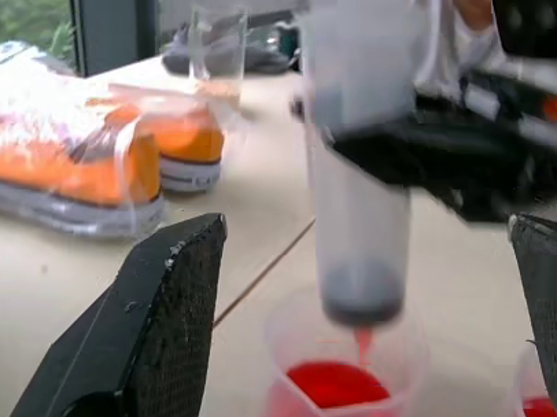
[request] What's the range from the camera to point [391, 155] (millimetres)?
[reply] 181
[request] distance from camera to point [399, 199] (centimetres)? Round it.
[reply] 20
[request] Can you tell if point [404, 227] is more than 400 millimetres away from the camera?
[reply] Nope.
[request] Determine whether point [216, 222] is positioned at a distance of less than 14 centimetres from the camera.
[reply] Yep.
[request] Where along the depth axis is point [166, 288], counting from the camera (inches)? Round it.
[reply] 3
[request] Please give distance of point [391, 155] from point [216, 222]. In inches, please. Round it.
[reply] 4
